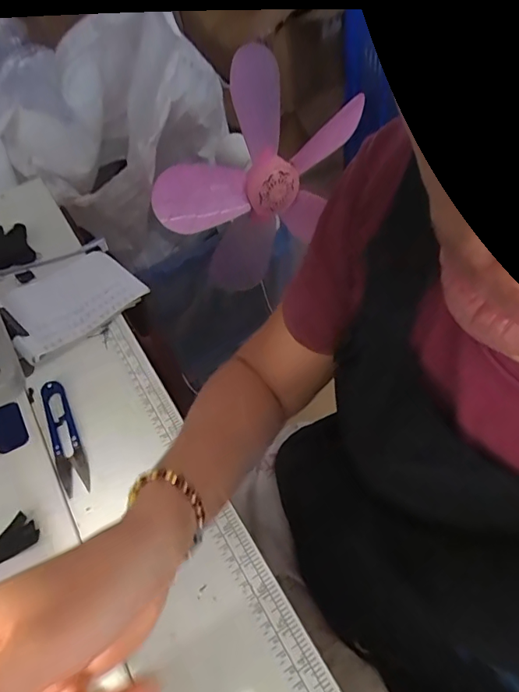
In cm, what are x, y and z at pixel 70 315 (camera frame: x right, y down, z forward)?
(-20.3, -3.2, 51.4)

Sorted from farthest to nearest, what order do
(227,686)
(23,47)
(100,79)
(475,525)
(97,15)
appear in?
(23,47) > (100,79) > (97,15) > (227,686) > (475,525)

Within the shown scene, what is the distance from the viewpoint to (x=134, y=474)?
0.41m

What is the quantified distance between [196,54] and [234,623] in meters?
0.64

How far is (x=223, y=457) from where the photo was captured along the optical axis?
327 mm

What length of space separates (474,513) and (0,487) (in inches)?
14.66

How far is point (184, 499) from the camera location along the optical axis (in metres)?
0.26

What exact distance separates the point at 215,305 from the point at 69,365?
41.9 centimetres

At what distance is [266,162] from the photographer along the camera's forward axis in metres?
0.57

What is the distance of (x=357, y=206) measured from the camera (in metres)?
0.28

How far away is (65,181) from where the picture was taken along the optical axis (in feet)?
2.31

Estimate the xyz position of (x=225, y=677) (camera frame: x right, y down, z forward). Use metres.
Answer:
(-0.023, 0.222, 0.320)

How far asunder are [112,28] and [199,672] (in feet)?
1.97

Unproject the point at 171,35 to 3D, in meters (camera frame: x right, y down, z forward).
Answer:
(-0.086, -0.306, 0.471)

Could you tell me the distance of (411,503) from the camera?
0.918 ft

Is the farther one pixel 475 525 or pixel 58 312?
pixel 58 312

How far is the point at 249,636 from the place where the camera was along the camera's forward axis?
0.33 metres

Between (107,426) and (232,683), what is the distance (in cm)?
22.6

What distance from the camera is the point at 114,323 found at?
512mm

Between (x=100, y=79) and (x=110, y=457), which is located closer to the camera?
(x=110, y=457)

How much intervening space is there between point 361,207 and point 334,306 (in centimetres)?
7.0

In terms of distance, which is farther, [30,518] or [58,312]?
[58,312]

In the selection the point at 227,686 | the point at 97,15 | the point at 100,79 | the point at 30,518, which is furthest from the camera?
the point at 100,79
